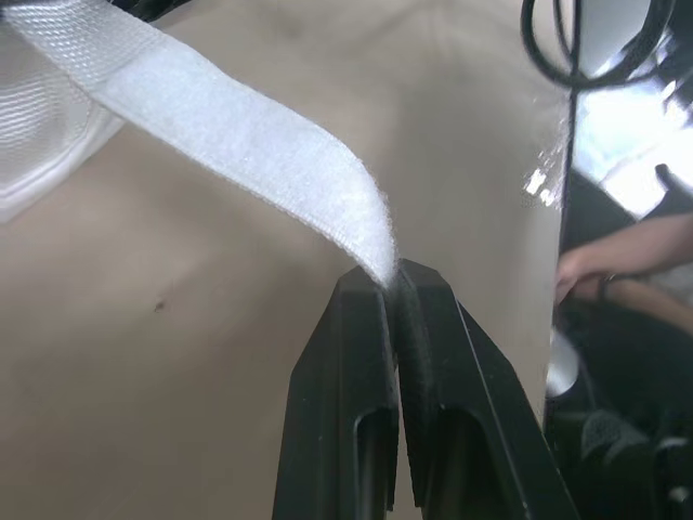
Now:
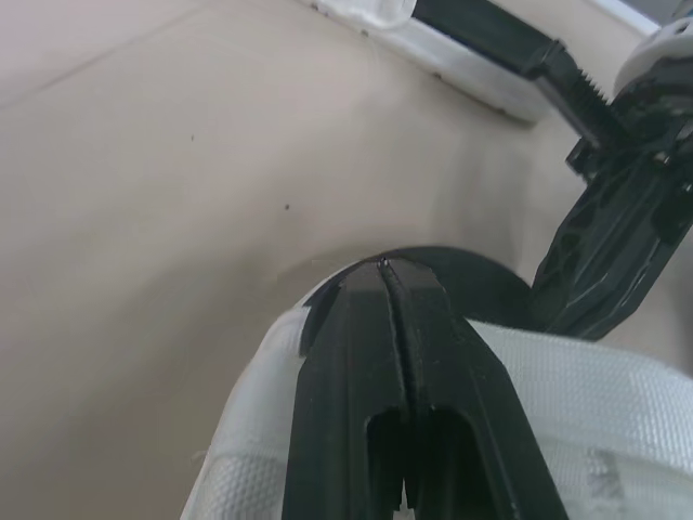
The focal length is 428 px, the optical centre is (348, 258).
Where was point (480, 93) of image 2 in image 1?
out of view
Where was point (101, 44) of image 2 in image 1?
out of view
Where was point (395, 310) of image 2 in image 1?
on the gripper
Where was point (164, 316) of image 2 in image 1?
out of view
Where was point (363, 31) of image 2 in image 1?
out of view
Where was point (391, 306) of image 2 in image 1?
on the gripper
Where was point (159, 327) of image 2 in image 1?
out of view
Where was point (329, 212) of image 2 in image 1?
out of view
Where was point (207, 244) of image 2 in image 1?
out of view
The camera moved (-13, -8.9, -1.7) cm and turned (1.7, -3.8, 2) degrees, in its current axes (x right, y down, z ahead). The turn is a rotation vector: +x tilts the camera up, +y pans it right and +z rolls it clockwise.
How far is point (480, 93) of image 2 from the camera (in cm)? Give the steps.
In image 1: out of view, so can't triangulate
Depth ~ 26.2 cm
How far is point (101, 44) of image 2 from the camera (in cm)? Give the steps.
In image 1: out of view, so can't triangulate
Depth ~ 19.6 cm
